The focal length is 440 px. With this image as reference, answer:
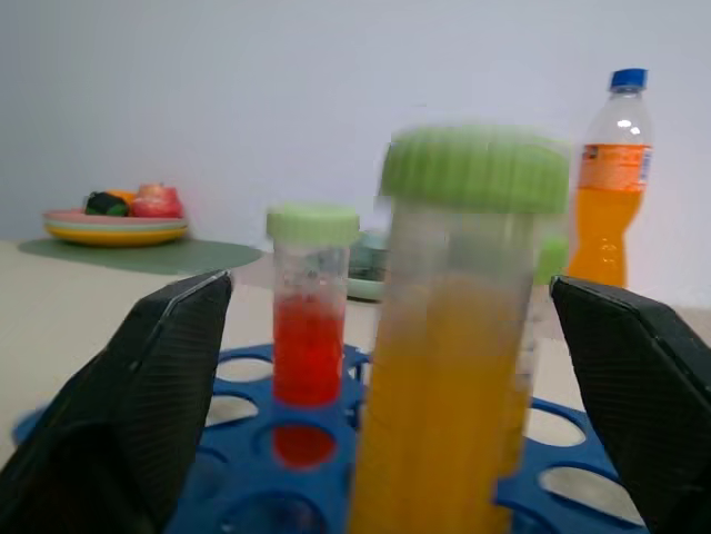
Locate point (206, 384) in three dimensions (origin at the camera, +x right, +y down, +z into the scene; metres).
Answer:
(-0.027, 0.022, 0.080)

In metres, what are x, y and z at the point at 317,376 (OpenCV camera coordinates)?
(-0.014, 0.042, 0.165)

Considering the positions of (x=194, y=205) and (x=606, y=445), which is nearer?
(x=606, y=445)

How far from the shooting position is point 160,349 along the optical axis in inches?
2.51

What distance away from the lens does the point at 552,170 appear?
73 millimetres

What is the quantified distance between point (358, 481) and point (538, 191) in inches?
2.54

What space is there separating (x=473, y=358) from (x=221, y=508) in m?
0.080

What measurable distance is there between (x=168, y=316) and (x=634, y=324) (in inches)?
2.87

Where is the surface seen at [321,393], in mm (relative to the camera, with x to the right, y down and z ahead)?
(-12, 48, 166)

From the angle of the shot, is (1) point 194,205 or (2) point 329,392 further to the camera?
(1) point 194,205

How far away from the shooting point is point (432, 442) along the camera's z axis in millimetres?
77

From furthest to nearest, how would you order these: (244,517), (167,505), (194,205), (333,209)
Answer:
1. (194,205)
2. (333,209)
3. (244,517)
4. (167,505)

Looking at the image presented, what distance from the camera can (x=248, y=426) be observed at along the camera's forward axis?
148 millimetres

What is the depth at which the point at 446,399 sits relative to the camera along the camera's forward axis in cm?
7.6

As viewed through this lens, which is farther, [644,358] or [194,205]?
[194,205]

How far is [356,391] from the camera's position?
0.177m

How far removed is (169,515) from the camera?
0.218ft

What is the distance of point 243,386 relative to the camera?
175 millimetres

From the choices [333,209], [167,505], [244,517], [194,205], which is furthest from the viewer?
[194,205]

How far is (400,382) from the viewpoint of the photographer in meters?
0.078

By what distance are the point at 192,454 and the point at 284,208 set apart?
95 mm

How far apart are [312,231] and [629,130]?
1.342ft

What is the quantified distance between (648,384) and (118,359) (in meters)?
0.077
